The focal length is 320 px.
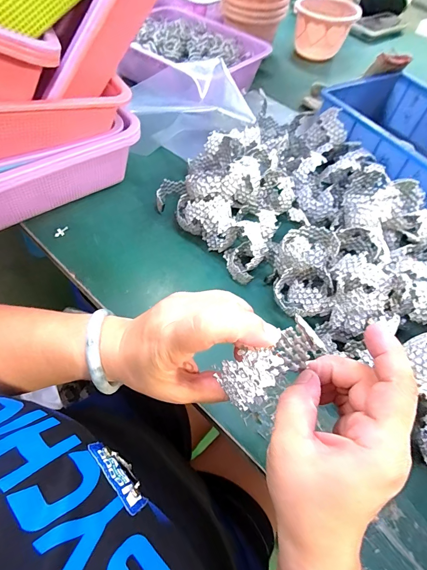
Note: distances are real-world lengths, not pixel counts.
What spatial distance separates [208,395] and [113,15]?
41.7 centimetres

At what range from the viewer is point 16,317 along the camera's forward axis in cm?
25.3

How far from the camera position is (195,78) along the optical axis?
0.60 m

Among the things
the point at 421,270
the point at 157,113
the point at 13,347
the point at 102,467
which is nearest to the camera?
the point at 102,467

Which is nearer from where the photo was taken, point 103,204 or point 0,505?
point 0,505

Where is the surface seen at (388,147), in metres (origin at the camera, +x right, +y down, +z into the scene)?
(0.264, -0.204, 0.556)

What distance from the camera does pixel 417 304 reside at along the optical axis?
37.9 cm

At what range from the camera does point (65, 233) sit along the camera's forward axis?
17.58 inches

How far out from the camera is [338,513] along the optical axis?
15.6cm

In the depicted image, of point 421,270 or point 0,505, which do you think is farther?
point 421,270

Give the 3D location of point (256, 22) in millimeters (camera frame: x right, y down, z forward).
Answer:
(87, -564, 802)

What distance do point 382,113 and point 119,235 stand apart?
0.60m

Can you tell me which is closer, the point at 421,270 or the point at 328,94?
the point at 421,270

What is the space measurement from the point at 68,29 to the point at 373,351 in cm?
43.6

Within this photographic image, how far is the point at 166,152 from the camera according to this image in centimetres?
60.2

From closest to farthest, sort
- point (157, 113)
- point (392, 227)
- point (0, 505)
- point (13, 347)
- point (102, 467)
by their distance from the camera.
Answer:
1. point (0, 505)
2. point (102, 467)
3. point (13, 347)
4. point (392, 227)
5. point (157, 113)

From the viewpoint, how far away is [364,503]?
0.15 meters

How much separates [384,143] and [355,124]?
2.26 inches

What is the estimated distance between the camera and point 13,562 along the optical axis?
12.2 cm

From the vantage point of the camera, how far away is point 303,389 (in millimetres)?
194

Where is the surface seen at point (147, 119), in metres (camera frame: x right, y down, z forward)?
(-0.121, -0.285, 0.603)

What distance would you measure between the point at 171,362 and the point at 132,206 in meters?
0.37

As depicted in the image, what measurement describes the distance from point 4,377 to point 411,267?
17.36 inches
